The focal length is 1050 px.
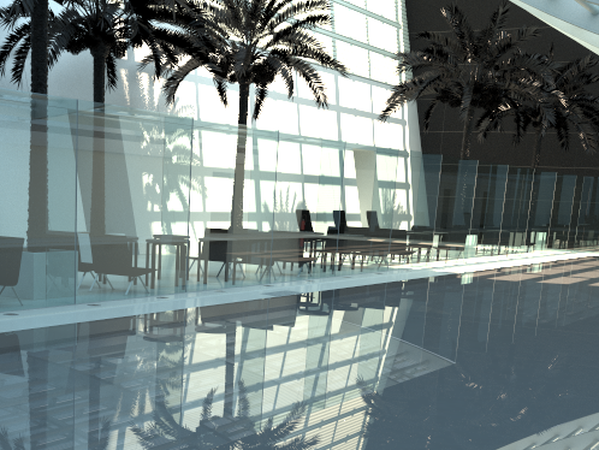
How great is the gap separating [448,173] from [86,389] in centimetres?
1990

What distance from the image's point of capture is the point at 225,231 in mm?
17880

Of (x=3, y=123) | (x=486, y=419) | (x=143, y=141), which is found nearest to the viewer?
(x=486, y=419)

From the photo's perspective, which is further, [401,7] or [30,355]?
[401,7]

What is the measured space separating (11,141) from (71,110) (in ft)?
4.09

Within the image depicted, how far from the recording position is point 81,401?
7999mm

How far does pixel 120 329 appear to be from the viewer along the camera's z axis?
1241 centimetres

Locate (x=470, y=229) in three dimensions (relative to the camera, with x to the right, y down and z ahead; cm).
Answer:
(457, 19, 2962)

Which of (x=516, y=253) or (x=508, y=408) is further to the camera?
(x=516, y=253)

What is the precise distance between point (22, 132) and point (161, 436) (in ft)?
23.7

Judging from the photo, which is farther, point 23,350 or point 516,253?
point 516,253

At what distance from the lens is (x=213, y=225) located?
17.5 metres

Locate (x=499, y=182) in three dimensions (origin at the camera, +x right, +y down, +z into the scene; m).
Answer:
(5.59, -1.07, 31.49)

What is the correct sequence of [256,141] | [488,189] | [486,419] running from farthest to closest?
1. [488,189]
2. [256,141]
3. [486,419]

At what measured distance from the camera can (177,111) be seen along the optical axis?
28.7 m

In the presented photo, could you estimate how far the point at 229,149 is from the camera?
1783cm

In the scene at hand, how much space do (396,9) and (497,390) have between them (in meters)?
35.9

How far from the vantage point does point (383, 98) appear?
41870 mm

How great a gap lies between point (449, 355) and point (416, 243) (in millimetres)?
14356

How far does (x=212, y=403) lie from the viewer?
324 inches

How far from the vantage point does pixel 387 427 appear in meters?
7.73

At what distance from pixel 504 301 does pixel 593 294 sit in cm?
343

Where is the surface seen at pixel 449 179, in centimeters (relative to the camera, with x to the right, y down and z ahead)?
(368, -101, 2763)
